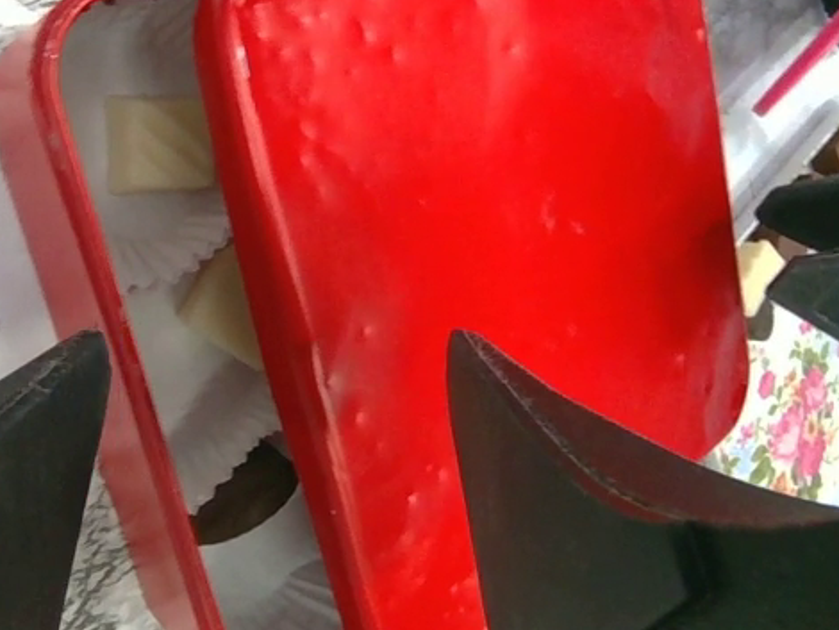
Sideways distance, fingertips to the red lid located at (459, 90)? Report lengths in inches. Leave out the unit. Positive means right. +1.7
What distance is the red lid from the camera at? Report lengths in inches. Leave out the unit. 7.3
